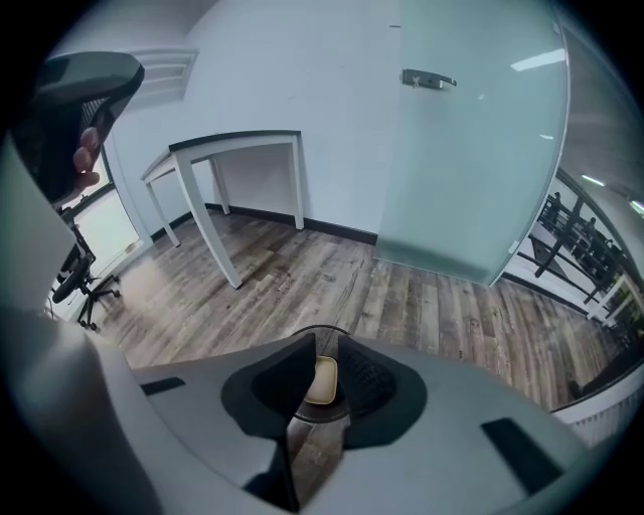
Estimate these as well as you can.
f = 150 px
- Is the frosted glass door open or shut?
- The frosted glass door looks open, standing against the white wall.
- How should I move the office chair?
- Hold it by the backrest and roll it slowly on its wheels.
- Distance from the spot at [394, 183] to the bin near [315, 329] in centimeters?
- It's about 89.4 centimetres.
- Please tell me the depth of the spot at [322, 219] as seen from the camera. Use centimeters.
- Approximately 129.7 centimetres.
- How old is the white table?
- Can't tell from the photo.
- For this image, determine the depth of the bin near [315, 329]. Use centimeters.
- About 70.8 centimetres.
